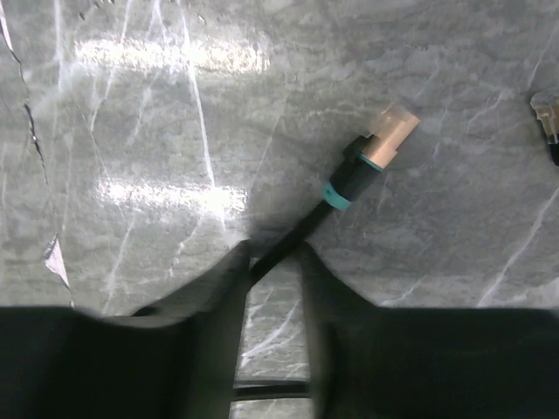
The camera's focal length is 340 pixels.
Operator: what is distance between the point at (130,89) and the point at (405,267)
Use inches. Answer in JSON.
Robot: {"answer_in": 5.3}
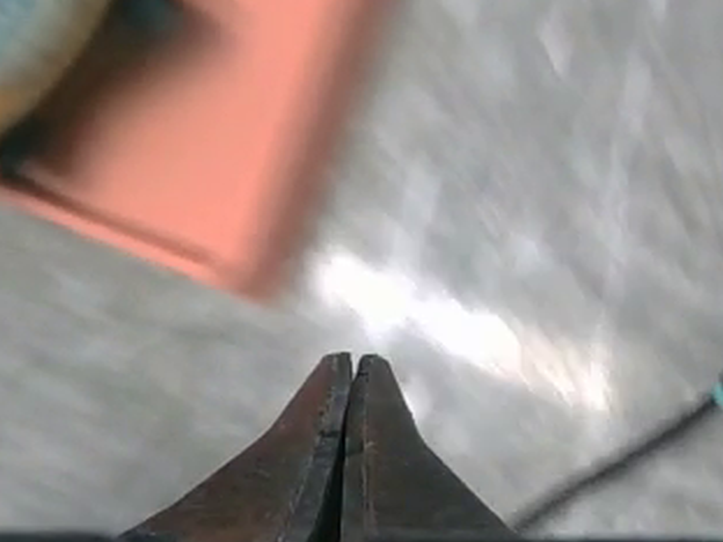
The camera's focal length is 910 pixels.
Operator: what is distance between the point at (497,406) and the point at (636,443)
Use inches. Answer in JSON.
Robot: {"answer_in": 2.7}
